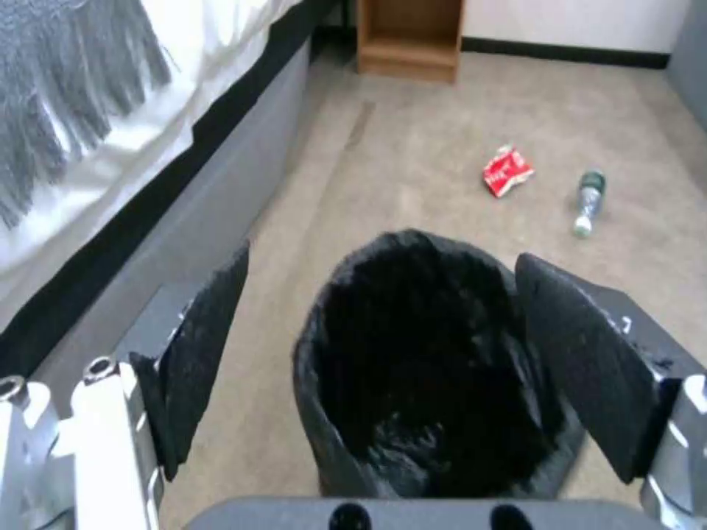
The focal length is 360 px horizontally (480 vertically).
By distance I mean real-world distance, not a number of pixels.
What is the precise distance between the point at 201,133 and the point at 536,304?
2.140 ft

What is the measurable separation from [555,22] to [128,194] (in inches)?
66.50

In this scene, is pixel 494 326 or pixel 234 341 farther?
pixel 234 341

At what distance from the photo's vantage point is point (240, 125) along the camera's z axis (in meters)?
0.808

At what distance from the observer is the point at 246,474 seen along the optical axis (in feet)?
1.802

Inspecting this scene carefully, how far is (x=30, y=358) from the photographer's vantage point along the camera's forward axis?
413 millimetres

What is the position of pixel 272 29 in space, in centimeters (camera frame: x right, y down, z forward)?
(-19.5, -43.7, 88.8)

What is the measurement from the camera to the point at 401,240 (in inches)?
17.14

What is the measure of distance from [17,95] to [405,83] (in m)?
1.281

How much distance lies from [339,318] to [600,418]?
319 millimetres

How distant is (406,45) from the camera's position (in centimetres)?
148.4

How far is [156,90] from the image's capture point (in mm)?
468

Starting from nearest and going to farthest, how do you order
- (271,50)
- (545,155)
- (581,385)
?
(581,385)
(271,50)
(545,155)

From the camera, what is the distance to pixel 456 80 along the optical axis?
4.702ft

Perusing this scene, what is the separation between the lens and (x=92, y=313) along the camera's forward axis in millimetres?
497

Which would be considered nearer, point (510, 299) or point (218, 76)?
point (510, 299)

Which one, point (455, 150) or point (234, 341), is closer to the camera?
point (234, 341)

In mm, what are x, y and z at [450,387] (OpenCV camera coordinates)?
(141, 132, 512)

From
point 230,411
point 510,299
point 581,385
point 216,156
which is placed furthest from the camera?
point 216,156

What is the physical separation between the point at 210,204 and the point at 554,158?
981 mm

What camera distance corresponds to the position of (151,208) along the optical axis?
0.557 m

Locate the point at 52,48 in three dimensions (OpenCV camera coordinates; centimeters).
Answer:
(-29.3, -15.8, 35.0)

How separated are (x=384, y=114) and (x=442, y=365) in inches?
35.63
